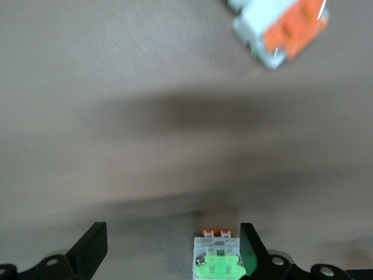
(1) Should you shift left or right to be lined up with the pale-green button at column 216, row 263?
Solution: I'm going with right.
